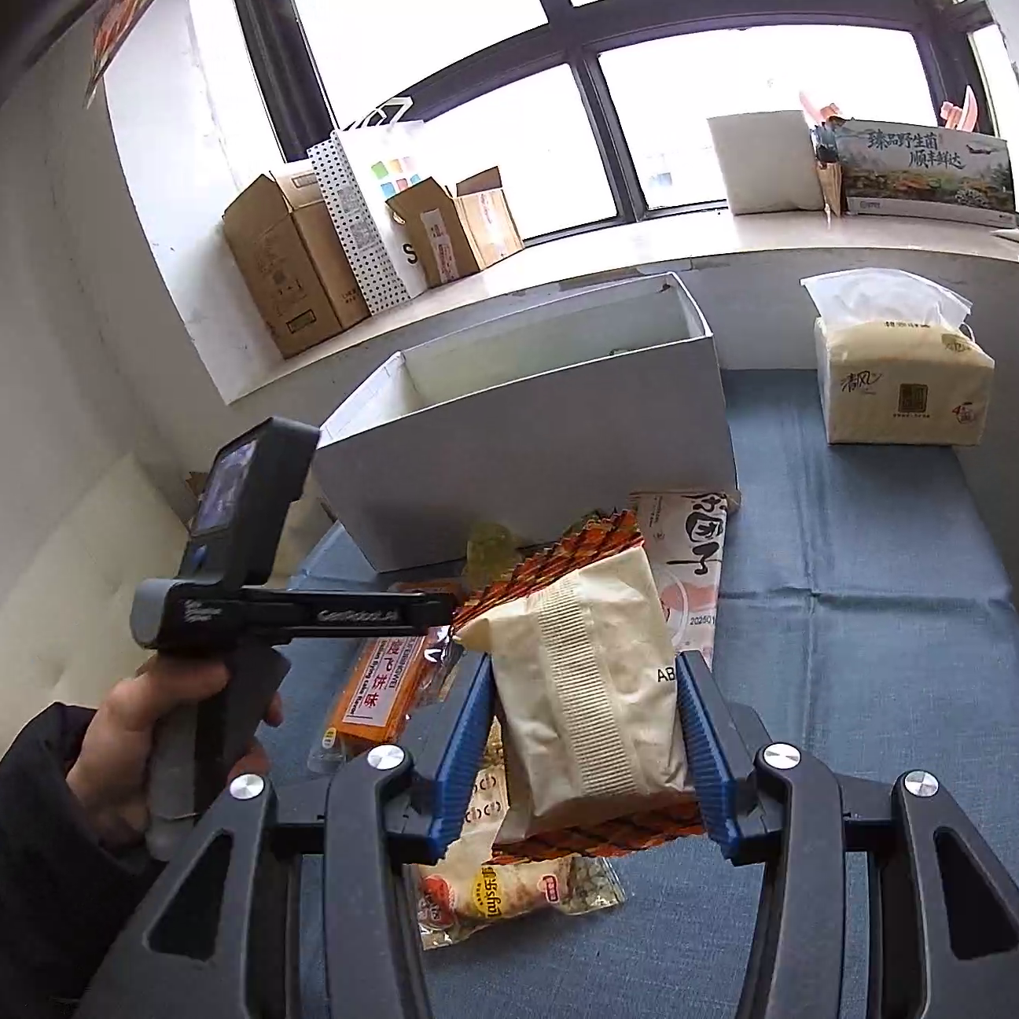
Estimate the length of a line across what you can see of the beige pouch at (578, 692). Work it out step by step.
True size ≈ 4.2 cm
Endpoints: (501, 708), (674, 674)
Size in pixels = sqrt((674 - 501)^2 + (708 - 674)^2) = 176 px
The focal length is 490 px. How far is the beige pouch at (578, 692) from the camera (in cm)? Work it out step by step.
Distance = focal length * true size / size in pixels = 490 * 4.2 / 176 = 11.7 cm
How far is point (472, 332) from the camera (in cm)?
43.8
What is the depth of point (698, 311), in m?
0.275
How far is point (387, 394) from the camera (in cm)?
42.9
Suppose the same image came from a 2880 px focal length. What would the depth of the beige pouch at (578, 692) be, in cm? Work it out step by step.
Distance = focal length * true size / size in pixels = 2880 * 4.2 / 176 = 68.7 cm
